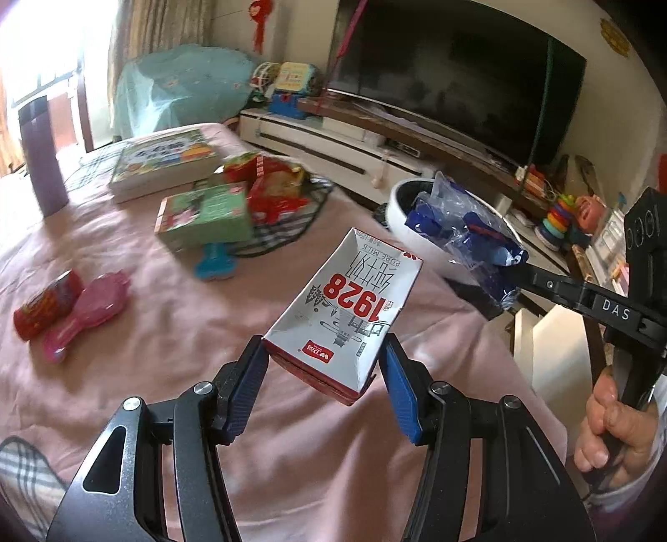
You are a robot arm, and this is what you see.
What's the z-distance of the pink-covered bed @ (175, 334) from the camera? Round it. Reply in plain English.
About 16 cm.
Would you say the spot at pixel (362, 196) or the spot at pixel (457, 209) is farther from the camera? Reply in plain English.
The spot at pixel (362, 196) lies farther out.
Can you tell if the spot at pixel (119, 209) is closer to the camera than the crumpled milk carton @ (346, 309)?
nope
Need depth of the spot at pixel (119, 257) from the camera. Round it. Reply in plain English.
20 cm, roughly.
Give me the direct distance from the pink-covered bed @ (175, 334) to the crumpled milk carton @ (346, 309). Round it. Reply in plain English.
Looks like 13 cm.
